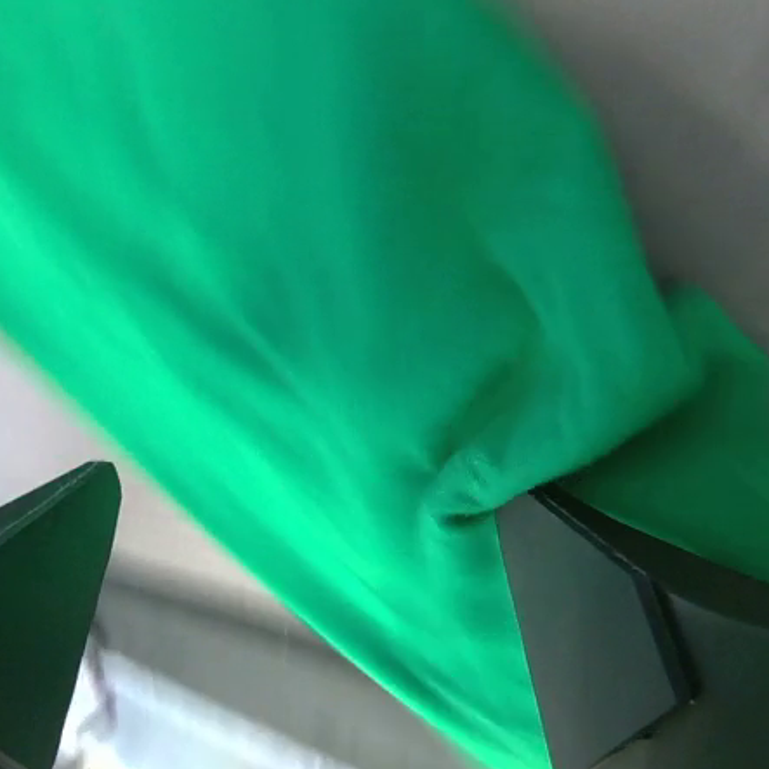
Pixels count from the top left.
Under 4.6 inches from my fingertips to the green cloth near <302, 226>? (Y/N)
Y.

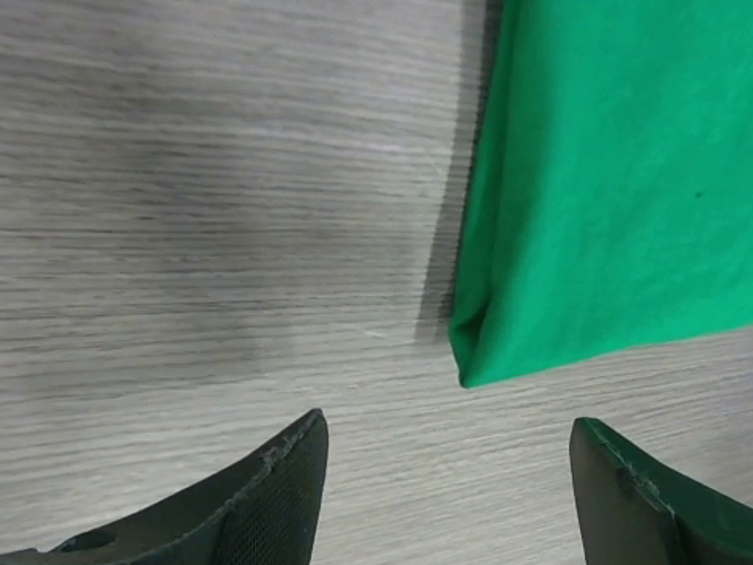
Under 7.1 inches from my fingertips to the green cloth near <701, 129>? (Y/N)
Y.

